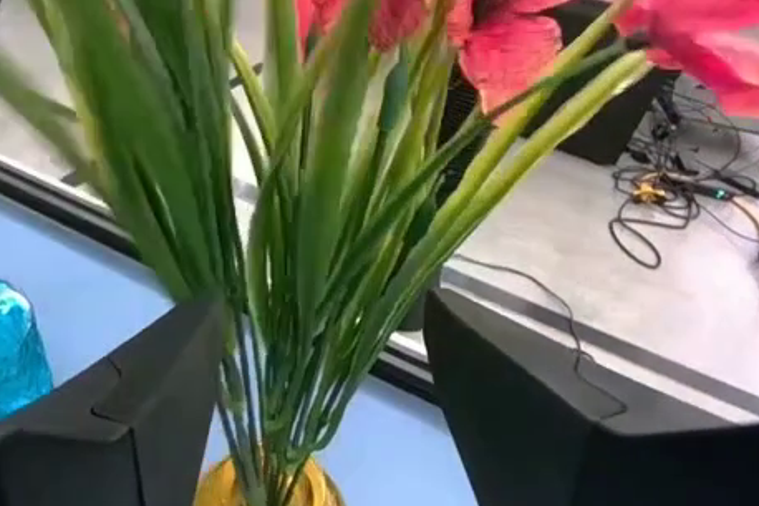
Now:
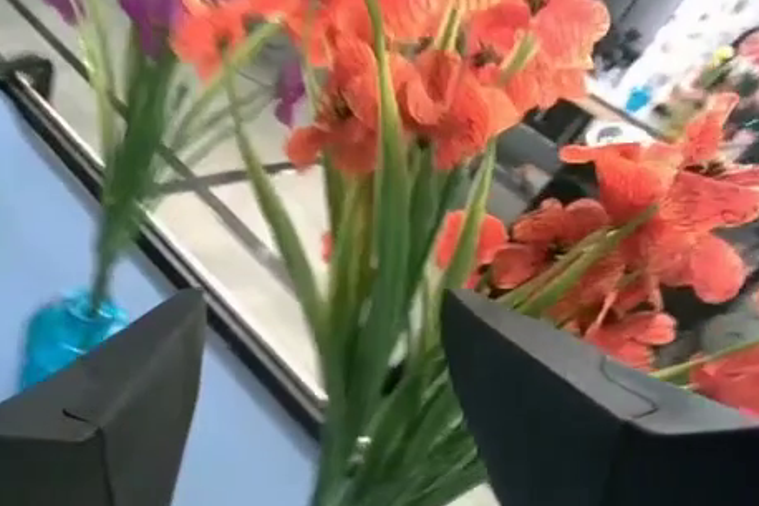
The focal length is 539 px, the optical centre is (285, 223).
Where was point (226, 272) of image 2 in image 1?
hidden
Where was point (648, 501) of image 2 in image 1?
on the gripper
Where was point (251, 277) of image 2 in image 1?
hidden
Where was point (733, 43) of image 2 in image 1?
out of view
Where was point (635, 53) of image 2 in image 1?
out of view
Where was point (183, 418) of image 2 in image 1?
on the gripper
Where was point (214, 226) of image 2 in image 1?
hidden
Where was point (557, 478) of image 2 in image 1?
on the gripper
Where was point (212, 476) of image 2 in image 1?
hidden
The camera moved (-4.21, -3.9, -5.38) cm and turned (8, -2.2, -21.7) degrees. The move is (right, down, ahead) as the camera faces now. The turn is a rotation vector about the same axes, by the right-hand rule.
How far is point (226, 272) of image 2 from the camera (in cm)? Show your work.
In image 1: hidden, so can't triangulate
Depth by eye ≈ 179.6 cm
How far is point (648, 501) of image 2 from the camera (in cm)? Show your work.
In image 1: it moves with the camera, so can't triangulate
Depth by eye ≈ 5.7 cm
